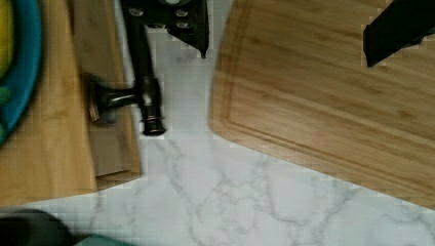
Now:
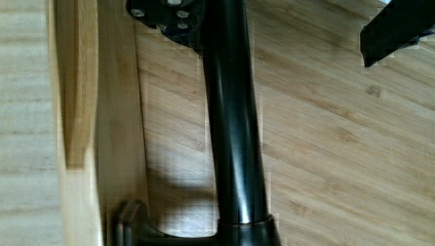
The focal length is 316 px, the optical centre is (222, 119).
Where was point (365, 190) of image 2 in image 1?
[424, 56]
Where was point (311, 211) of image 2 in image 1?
[391, 69]
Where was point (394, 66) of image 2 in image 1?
out of view
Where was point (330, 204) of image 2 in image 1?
[403, 65]
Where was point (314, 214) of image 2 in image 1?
[393, 71]
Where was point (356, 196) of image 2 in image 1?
[418, 59]
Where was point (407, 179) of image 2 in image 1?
out of view
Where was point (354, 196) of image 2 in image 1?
[417, 59]
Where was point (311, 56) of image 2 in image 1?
out of view
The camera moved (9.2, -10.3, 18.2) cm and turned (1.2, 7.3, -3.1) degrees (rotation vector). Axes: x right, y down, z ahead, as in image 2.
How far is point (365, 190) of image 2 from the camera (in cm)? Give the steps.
In image 1: (424, 56)
Lens distortion: small
Corrected for the turn = (424, 56) rotated by (-1.2, -7.3, 3.1) degrees = (373, 76)
Disparity in y = 76 - 190 = -114 px
Pixels from centre = 76 - 119 = -43 px
Depth = (focal length × move down - pixels from centre × move ahead) / disparity = (316 × (-10.3) - (-43) × 18.2) / (-114) = (-3254.8 - (-782.6)) / (-114) = -2472.2 / (-114) = 21.7 cm
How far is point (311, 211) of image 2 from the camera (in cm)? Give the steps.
In image 1: (391, 69)
Lens distortion: small
Corrected for the turn = (391, 69) rotated by (-1.2, -7.3, 3.1) degrees = (344, 86)
Disparity in y = 86 - 211 = -125 px
Pixels from centre = 86 - 119 = -33 px
Depth = (focal length × move down - pixels from centre × move ahead) / disparity = (316 × (-10.3) - (-33) × 18.2) / (-125) = (-3254.8 - (-600.6)) / (-125) = -2654.2 / (-125) = 21.2 cm
